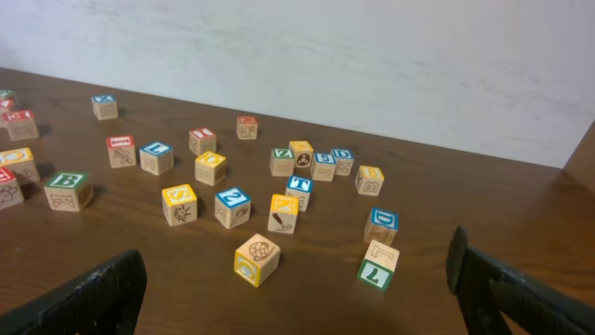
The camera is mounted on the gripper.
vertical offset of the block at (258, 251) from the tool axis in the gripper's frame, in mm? down by 113
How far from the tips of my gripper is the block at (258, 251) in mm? 187
